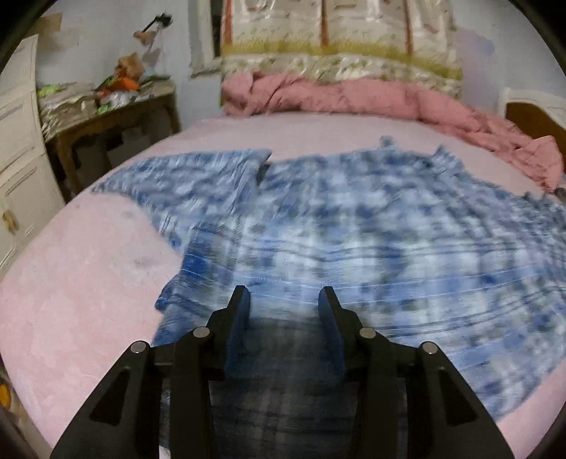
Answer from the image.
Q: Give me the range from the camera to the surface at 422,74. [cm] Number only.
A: 79.6
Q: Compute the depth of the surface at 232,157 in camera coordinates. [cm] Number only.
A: 33.5
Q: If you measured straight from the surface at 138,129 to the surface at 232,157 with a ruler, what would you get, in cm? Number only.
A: 137.0
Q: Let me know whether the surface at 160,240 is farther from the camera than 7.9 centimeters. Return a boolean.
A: True
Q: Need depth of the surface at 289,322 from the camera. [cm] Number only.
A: 11.0
